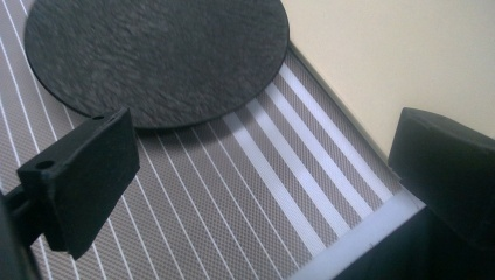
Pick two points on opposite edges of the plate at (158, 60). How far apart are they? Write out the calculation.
True size ≈ 18.3 cm
Edge pixels: (29, 64), (280, 64)
Size in the image = 280 - 29 = 251 px
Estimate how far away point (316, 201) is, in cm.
18.1
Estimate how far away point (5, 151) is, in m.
0.171
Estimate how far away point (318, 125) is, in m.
0.207
